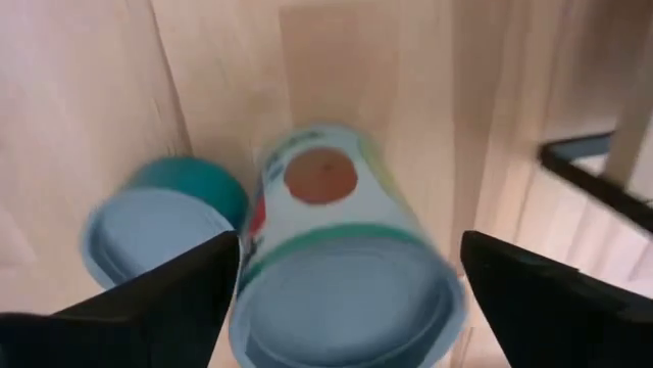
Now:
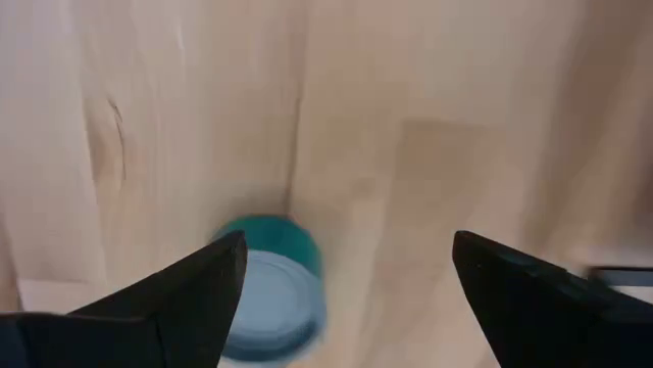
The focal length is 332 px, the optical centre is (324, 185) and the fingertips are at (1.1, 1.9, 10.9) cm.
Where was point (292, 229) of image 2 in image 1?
[206, 168]
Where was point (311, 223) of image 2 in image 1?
[220, 157]
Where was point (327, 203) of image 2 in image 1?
[229, 132]
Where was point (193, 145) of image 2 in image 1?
[59, 96]
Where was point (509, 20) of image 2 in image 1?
out of view
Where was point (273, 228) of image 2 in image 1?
[188, 171]
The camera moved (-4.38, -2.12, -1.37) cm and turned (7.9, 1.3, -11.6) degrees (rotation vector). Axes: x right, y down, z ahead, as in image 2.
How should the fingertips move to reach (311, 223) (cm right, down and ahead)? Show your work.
In image 1: (220, 157)
Lens distortion: small
With the camera's turn undone = (220, 157) rotated by (-7.9, -1.3, 11.6) degrees = (216, 181)
Shift in x = 216 - 311 = -95 px
Pixels from centre = 216 - 324 = -108 px
Depth = (focal length * move right - pixels from centre * move ahead) / shift = (332 * (-4.38) - (-108) * (-1.37)) / (-95) = (-1454.16 - 147.96) / (-95) = -1602.12 / (-95) = 16.9 cm
Right of the camera = (x - centre x) * depth / focal length = (311 - 324) * 16.9 / 332 = -0.7 cm
Down from the camera = (y - centre y) * depth / focal length = (223 - 185) * 16.9 / 332 = 1.9 cm
Offset = (right, down, depth) - fingertips = (-0.7, 1.9, 16.9) - (1.1, 1.9, 10.9) = (-1.8, 0.0, 6.0) cm
Would closing now pinch that exact spot? no
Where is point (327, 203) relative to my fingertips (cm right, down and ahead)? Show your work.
In image 1: (229, 132)
Lens distortion: small
With the camera's turn undone = (229, 132) rotated by (-7.9, -1.3, 11.6) degrees = (230, 159)
Shift in x = 230 - 327 = -97 px
Pixels from centre = 230 - 324 = -94 px
Depth = (focal length * move right - pixels from centre * move ahead) / shift = (332 * (-4.38) - (-94) * (-1.37)) / (-97) = (-1454.16 - 128.78) / (-97) = -1582.94 / (-97) = 16.3 cm
Right of the camera = (x - centre x) * depth / focal length = (327 - 324) * 16.3 / 332 = 0.1 cm
Down from the camera = (y - centre y) * depth / focal length = (203 - 185) * 16.3 / 332 = 0.9 cm
Offset = (right, down, depth) - fingertips = (0.1, 0.9, 16.3) - (1.1, 1.9, 10.9) = (-1.0, -1.0, 5.4) cm
Would closing now pinch that exact spot? no
